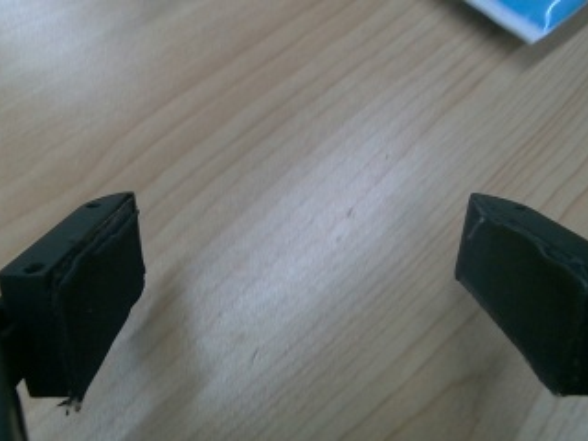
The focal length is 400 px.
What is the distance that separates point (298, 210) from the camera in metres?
0.126

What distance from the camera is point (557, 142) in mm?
140

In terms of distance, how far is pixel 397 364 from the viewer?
0.106 meters

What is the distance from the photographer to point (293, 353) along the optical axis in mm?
107

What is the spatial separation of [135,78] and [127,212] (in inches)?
3.36

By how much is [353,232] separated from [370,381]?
0.139 ft

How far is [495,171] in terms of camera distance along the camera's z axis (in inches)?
5.27

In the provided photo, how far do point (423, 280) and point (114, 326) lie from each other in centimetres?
8.3

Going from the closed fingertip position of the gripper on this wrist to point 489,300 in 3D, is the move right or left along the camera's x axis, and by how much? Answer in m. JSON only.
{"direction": "right", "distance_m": 0.037}

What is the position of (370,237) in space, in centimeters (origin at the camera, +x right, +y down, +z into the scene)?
(2.3, 0.5, 12.2)

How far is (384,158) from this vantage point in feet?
0.444

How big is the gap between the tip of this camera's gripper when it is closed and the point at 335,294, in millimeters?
21

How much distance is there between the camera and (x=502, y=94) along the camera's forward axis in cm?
14.9

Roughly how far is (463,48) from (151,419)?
168 millimetres

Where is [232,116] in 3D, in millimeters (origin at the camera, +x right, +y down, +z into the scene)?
(-22, -37, 142)

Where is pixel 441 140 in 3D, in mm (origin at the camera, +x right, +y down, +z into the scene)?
(51, -27, 139)

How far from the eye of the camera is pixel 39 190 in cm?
12.7

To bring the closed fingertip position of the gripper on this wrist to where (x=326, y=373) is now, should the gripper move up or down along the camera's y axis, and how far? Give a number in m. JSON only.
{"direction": "down", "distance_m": 0.038}

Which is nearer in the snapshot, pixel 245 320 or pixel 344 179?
pixel 245 320

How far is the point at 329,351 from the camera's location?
10.7 centimetres

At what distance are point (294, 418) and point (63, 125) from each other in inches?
4.90

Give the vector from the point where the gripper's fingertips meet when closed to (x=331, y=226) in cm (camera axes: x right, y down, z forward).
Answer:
(0.7, 0.0, 1.2)

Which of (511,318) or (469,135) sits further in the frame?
(469,135)

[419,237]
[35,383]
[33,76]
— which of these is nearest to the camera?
[35,383]

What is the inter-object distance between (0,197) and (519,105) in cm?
18.2

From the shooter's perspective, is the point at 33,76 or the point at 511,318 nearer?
the point at 511,318

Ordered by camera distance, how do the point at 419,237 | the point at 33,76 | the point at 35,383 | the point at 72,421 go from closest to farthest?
the point at 35,383 → the point at 72,421 → the point at 419,237 → the point at 33,76
